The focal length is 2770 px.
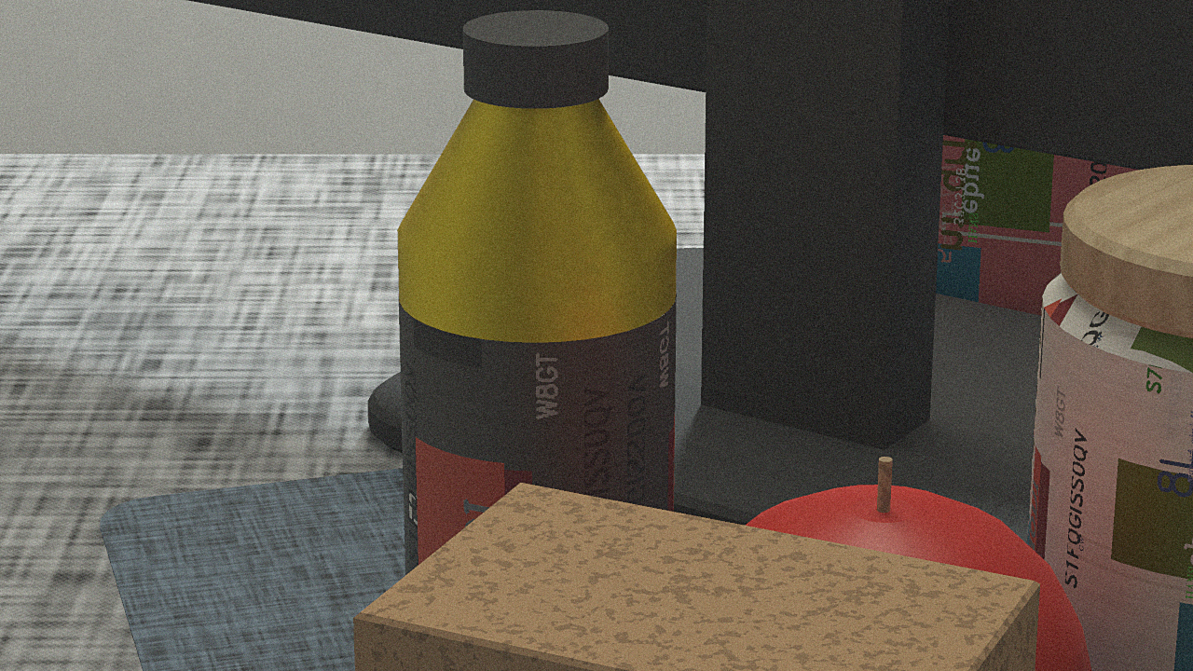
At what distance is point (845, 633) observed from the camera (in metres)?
0.416

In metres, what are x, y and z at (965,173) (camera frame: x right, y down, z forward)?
(0.108, -0.047, 0.809)

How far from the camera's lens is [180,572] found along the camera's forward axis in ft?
2.162

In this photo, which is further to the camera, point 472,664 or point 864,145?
point 864,145

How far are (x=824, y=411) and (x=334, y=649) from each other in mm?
156

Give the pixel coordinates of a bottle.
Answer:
(534, 292)

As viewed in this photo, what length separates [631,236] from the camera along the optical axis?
56.6 centimetres

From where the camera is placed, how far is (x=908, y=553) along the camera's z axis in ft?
1.636

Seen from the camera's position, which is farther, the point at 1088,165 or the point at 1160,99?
the point at 1088,165

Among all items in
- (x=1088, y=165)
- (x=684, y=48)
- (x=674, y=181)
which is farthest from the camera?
(x=674, y=181)

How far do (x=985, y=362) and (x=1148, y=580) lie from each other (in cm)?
22.5

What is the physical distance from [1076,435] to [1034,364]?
21.7cm

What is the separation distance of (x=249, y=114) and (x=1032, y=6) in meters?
3.118

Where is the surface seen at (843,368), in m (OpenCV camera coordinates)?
(0.063, 0.008, 0.704)

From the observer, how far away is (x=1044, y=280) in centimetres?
81.1

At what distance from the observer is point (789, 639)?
0.414m

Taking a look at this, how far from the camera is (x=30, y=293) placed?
2.780 ft

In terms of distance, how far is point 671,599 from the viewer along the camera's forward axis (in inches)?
16.81
